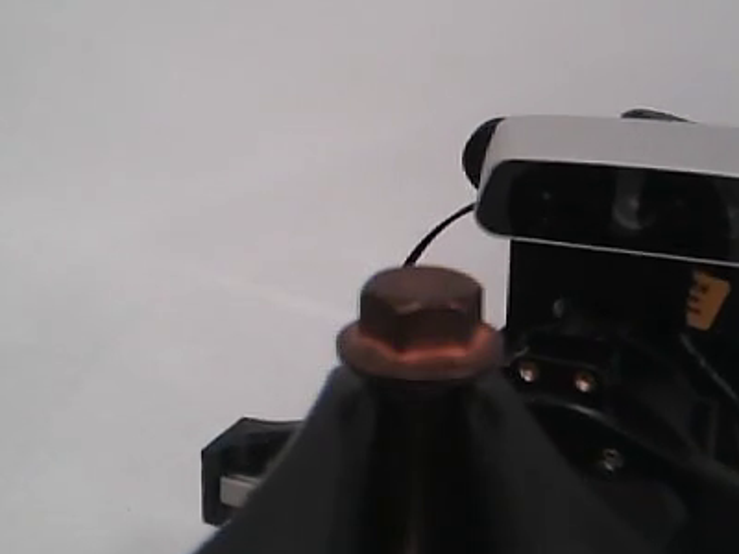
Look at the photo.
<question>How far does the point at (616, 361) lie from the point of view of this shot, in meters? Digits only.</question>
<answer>0.217</answer>
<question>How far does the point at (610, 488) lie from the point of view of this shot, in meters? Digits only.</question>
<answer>0.212</answer>
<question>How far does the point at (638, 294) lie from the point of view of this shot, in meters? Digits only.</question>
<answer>0.219</answer>
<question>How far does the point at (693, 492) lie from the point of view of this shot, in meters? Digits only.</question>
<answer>0.210</answer>
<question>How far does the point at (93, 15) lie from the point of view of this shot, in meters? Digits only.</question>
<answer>0.610</answer>
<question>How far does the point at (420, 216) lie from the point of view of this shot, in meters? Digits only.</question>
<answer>0.644</answer>
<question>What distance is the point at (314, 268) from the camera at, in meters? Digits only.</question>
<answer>0.678</answer>
